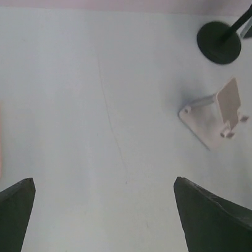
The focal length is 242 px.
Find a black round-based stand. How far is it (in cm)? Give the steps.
Position in the image: (219, 42)
Edges: (203, 26), (235, 58)
Span in the image = sqrt((235 - 203)^2 + (58 - 26)^2) = 45 px
Physical span: about 10.9 cm
Distance = focal length * physical span / span in the image = 242 * 10.9 / 45 = 58.6 cm
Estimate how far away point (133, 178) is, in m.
0.461
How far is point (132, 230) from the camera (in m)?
0.439
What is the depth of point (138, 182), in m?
0.462
